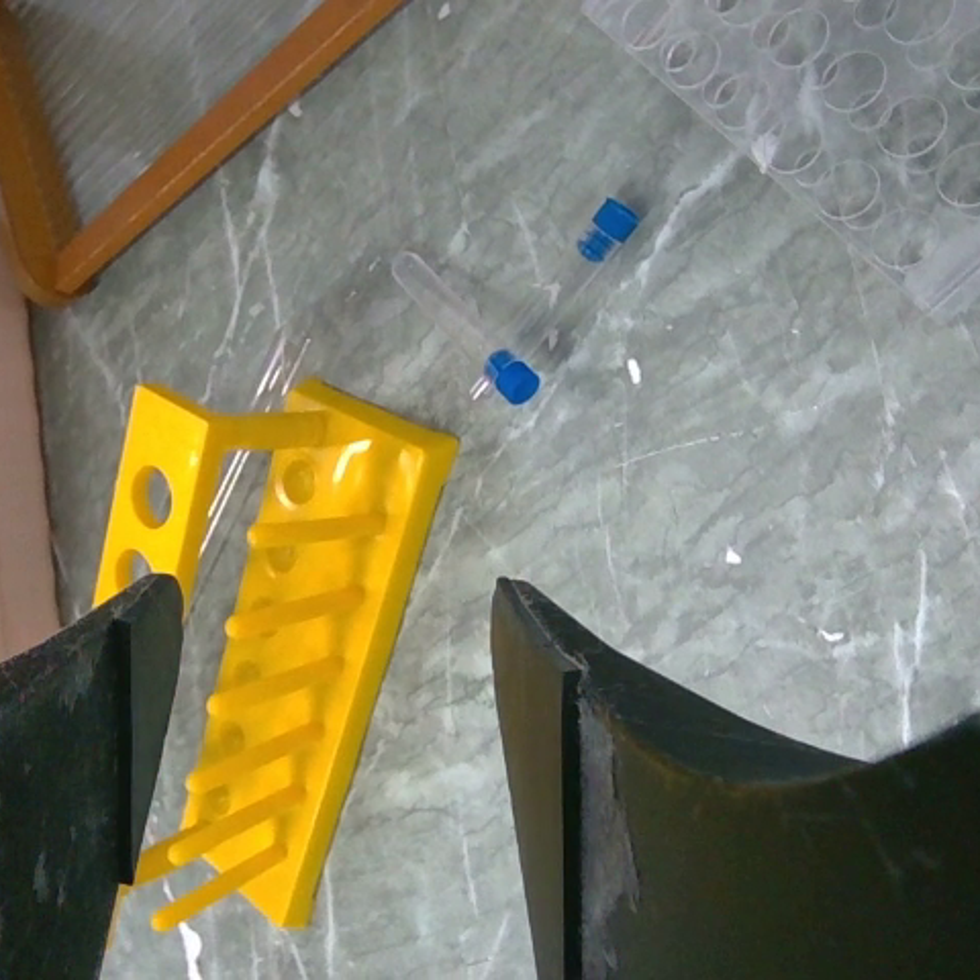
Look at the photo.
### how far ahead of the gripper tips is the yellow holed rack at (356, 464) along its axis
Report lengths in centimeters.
14.8 centimeters

